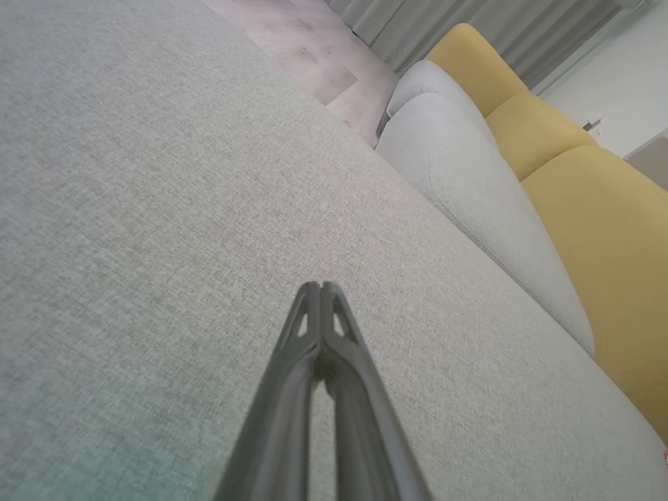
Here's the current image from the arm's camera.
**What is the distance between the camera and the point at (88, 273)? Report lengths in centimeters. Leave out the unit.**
11.2

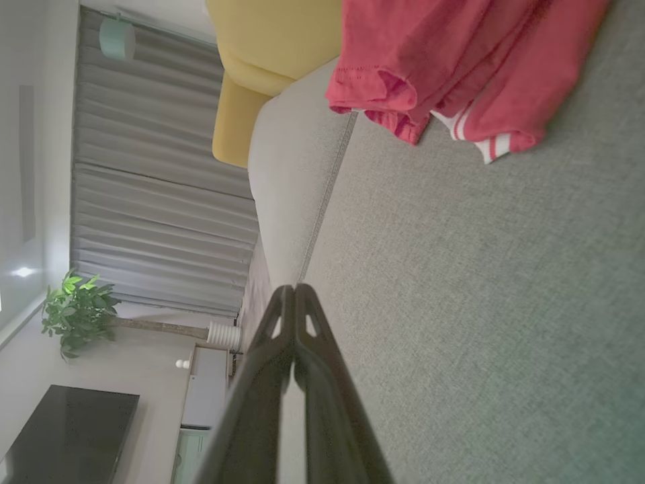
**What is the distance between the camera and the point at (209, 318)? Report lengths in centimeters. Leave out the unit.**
402.4

